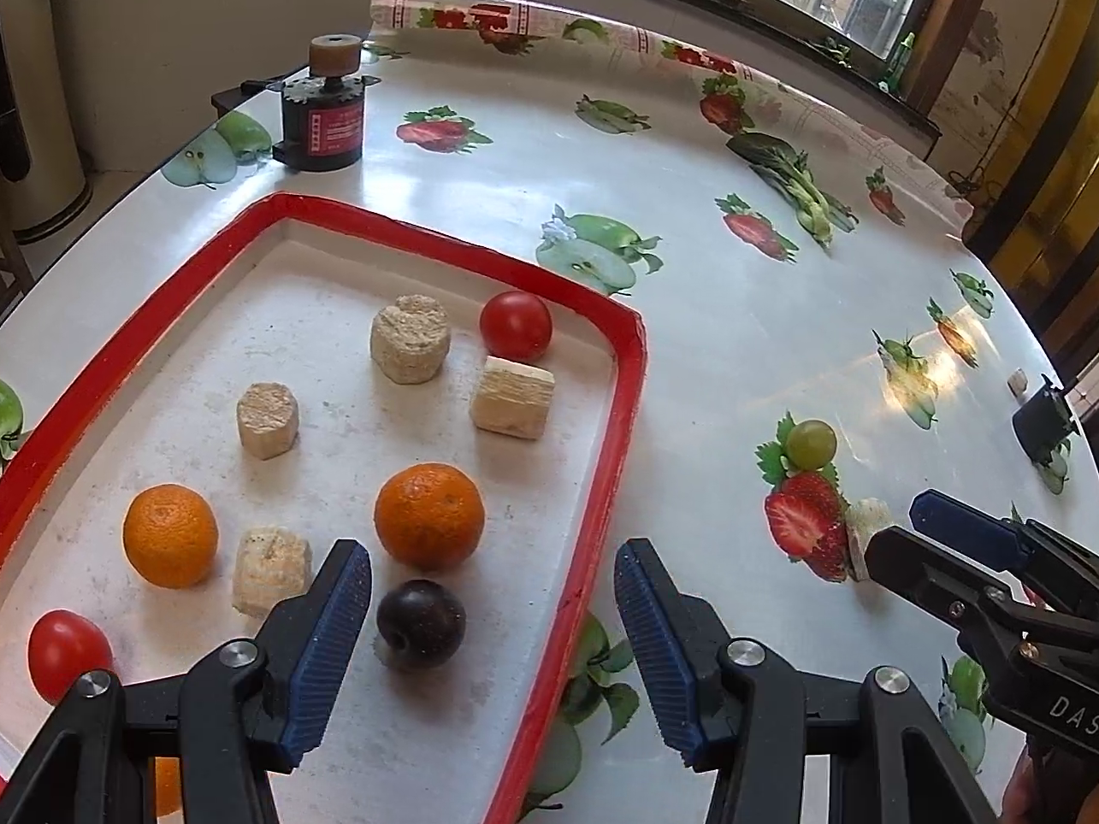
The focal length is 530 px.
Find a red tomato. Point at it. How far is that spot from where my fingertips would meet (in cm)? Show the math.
Where the fingertips would meet: at (489, 551), depth ~ 13.1 cm
Red tomato: at (515, 321), depth ~ 22.4 cm
Ahead = object depth - fingertip depth = 22.4 - 13.1 = 9.3 cm
Right of the fingertips ~ 1.1 cm
Down from the fingertips ~ -7.4 cm
Straight-line distance = sqrt(ahead**2 + right**2 + down**2) = sqrt(9.3**2 + 1.1**2 + (-7.4)**2) = 11.9 cm
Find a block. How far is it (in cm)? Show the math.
Position in the image: (510, 403)
Edge pixels: (476, 390), (548, 408)
Span in the image = sqrt((548 - 476)**2 + (408 - 390)**2) = 74 px
Physical span ~ 2.8 cm
Depth = focal length * physical span / span in the image = 530 * 2.8 / 74 = 20.1 cm
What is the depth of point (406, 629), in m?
0.15
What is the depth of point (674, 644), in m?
0.08
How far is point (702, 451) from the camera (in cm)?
23.4
